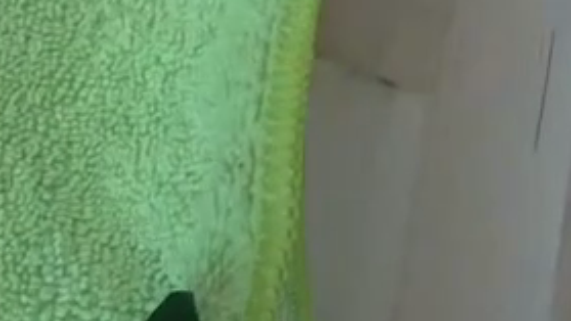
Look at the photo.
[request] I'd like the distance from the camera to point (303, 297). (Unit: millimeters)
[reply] The camera is separated from point (303, 297) by 153 mm.
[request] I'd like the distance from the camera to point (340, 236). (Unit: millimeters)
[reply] The camera is separated from point (340, 236) by 162 mm.
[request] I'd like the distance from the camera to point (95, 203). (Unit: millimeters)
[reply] The camera is separated from point (95, 203) by 126 mm.
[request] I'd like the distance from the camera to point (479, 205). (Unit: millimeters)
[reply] The camera is separated from point (479, 205) by 181 mm.
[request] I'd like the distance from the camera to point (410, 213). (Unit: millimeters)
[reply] The camera is separated from point (410, 213) by 171 mm.
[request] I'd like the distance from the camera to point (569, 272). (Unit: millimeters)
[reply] The camera is separated from point (569, 272) by 190 mm.
